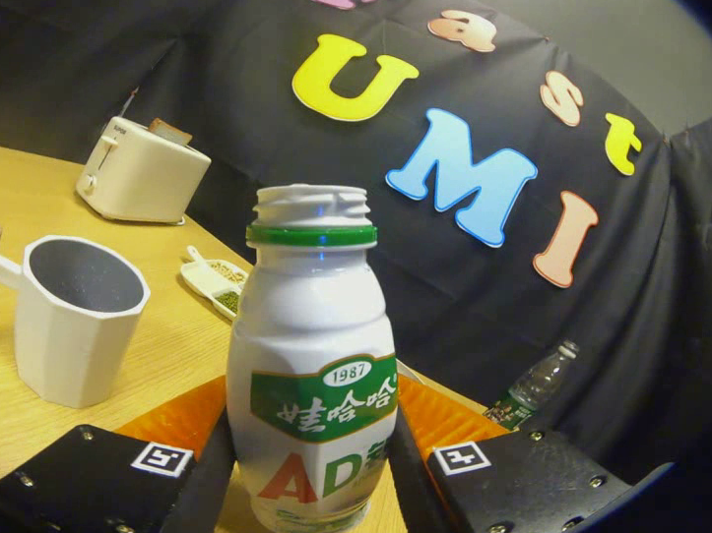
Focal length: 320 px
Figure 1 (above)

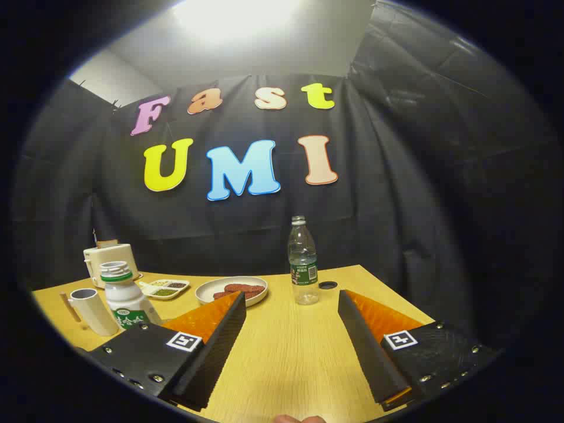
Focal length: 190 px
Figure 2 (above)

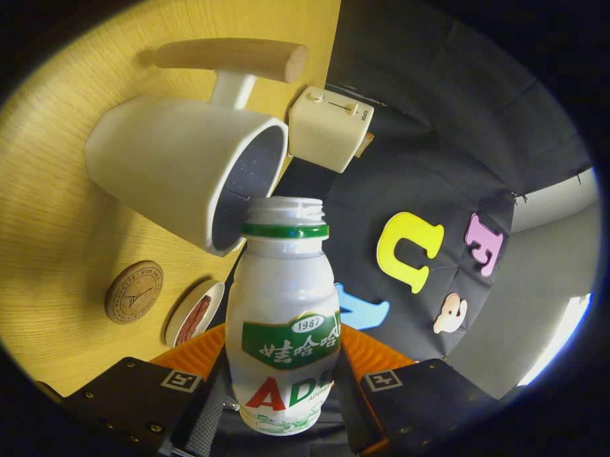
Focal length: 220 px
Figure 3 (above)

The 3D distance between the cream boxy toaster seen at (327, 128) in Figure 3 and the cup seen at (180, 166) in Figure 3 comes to 17.3 inches.
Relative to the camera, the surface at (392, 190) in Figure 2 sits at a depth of 30.7 inches.
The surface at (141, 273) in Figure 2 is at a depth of 26.8 inches.
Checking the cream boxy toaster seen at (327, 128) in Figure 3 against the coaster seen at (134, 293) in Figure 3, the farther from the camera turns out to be the cream boxy toaster.
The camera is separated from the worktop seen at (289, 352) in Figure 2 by 8.4 inches.
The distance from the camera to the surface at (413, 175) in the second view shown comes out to 28.1 inches.
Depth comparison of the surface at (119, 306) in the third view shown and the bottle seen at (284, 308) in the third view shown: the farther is the surface at (119, 306) in the third view shown.
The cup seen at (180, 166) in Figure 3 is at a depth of 3.1 inches.
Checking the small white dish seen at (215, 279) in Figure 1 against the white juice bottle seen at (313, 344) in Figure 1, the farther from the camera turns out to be the small white dish.
